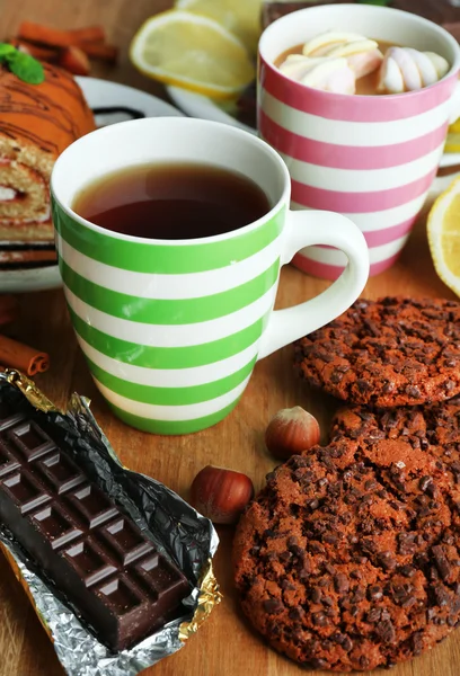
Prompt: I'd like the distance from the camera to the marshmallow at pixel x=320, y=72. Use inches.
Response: 21.8 in

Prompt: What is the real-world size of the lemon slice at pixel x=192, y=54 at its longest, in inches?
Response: 2.7 in

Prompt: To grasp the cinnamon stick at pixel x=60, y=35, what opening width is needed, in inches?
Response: 0.4 in

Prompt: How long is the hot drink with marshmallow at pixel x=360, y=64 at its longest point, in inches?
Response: 2.9 in

